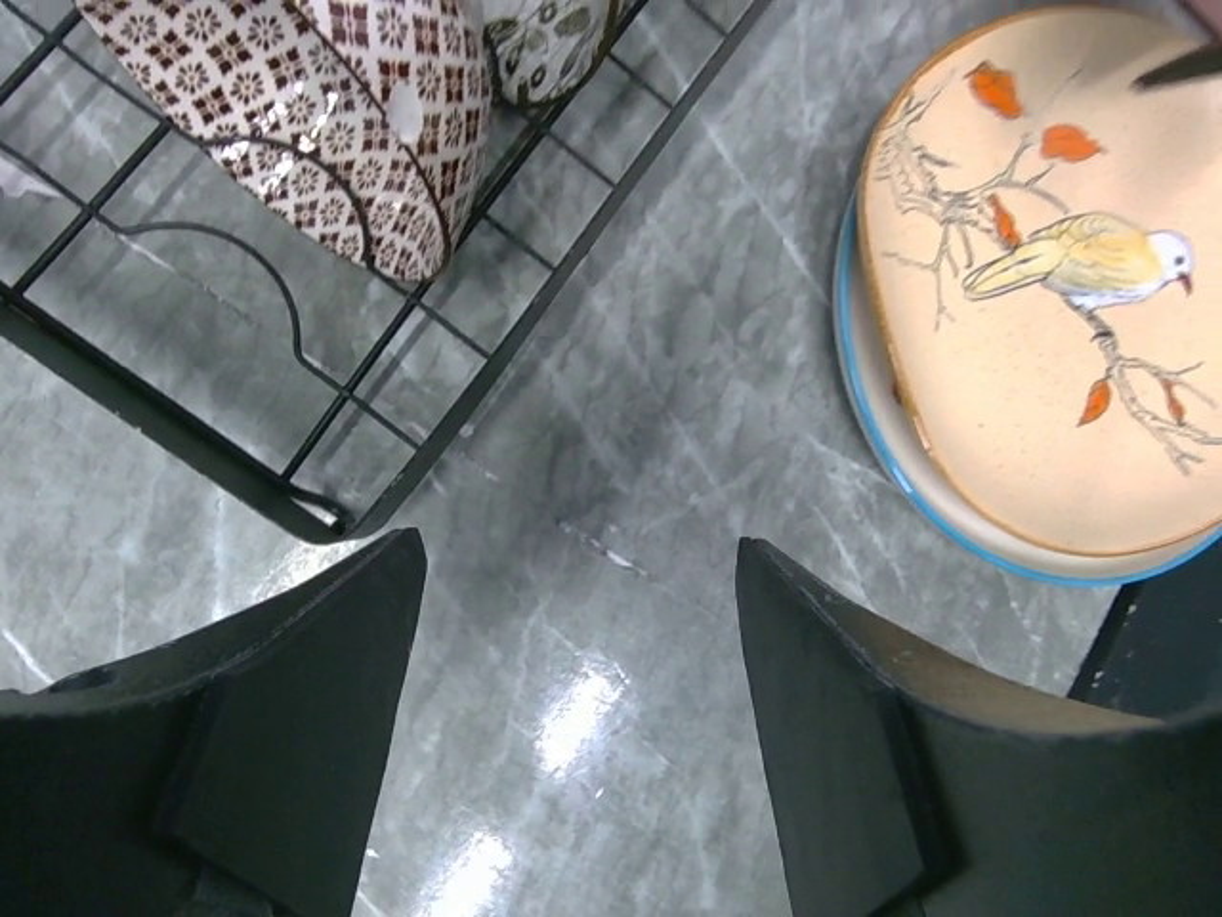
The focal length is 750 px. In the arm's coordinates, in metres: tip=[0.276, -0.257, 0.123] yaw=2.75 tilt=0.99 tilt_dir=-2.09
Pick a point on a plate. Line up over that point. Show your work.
Plate: at (884, 421)
Spot straight below the gripper: (533, 544)
Offset right in the image ≈ 0.119 m
Offset up in the image ≈ 0.044 m
Image right, in the arm's axes = (cos(yaw), sin(yaw)) = (cos(2.75), sin(2.75)) = (-0.924, 0.382)
Image up, in the arm's axes = (-sin(yaw), cos(yaw)) = (-0.382, -0.924)
Move = offset right * image right + offset up * image up = 0.119 * (-0.924, 0.382) + 0.044 * (-0.382, -0.924) = (-0.127, 0.005) m
Goal = tip + move = (0.276, -0.257) + (-0.127, 0.005) = (0.149, -0.252) m
Distance to move = sqrt((-0.127)^2 + 0.005^2) = 0.127 m
Lined up already (within 0.02 m)? 0.127 >= 0.02, so no
